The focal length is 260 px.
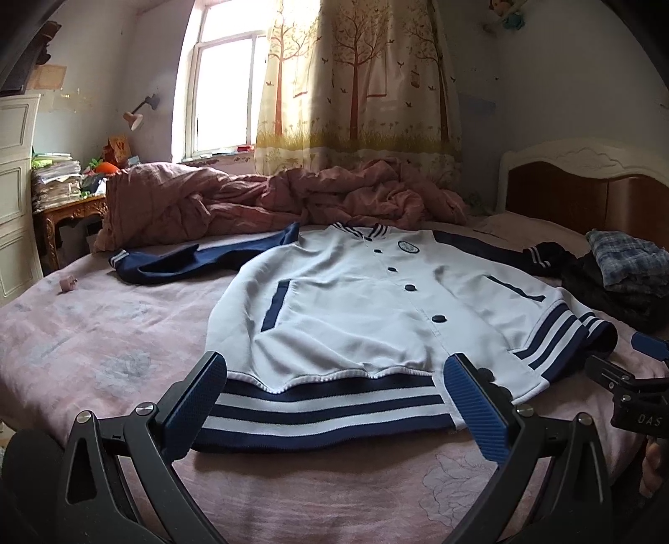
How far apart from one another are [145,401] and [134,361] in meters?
0.066

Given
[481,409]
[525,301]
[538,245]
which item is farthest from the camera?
[538,245]

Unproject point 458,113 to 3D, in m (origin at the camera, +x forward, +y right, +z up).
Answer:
(1.123, 0.729, 0.965)

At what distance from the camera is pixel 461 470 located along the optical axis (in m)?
0.118

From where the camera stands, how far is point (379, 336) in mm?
252

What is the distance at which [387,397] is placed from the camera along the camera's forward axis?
0.172 metres

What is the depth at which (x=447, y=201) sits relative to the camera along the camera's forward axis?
1021 mm

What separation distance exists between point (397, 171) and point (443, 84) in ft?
2.401

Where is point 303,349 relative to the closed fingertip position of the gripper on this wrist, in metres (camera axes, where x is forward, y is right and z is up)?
(0.091, -0.026, -0.027)

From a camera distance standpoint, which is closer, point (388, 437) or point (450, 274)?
point (388, 437)

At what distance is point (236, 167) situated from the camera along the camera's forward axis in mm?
1400

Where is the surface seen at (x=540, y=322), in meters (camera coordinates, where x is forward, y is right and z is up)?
(0.216, 0.233, -0.047)

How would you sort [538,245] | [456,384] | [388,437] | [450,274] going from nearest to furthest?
[456,384] < [388,437] < [450,274] < [538,245]

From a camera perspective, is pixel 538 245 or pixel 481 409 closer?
pixel 481 409

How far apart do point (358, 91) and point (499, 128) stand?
96.6cm

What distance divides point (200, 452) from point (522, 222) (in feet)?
3.495

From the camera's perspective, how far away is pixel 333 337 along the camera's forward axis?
24.8 centimetres

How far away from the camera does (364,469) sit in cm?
13.2

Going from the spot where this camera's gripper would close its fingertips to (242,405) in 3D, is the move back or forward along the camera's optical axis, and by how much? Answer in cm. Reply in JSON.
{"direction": "forward", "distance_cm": 3.0}

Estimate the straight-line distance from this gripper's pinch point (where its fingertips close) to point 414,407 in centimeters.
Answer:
8.7

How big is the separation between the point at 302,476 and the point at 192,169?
91.2cm

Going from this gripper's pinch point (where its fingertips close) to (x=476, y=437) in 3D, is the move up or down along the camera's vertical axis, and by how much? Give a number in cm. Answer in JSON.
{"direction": "down", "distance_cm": 2.2}

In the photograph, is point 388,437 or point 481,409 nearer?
point 481,409

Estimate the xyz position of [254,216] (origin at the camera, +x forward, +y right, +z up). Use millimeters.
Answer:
(800, -258, 208)

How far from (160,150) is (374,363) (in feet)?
6.297

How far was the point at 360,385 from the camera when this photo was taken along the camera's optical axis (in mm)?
185

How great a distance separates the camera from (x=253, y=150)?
1.381m
